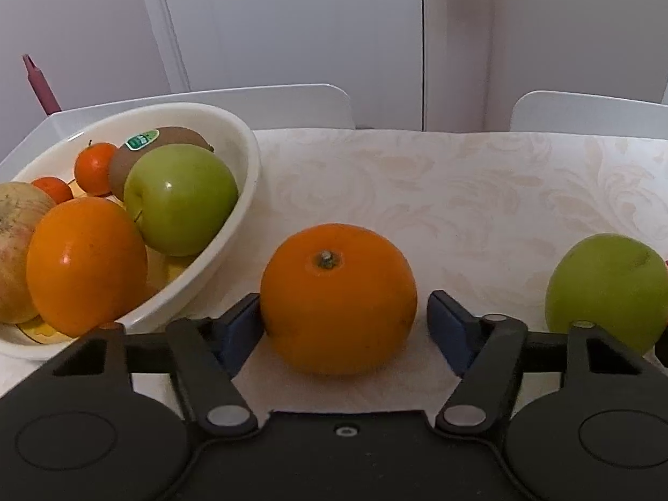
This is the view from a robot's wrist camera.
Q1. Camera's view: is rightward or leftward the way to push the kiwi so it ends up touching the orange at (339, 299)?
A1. Rightward

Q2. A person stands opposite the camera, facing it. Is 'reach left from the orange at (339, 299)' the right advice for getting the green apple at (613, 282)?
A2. Yes

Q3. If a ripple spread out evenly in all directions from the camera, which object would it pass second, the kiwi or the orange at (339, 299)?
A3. The kiwi

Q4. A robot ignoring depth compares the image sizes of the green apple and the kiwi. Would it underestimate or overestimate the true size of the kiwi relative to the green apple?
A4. Underestimate

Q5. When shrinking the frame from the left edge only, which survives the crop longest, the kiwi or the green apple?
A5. The green apple

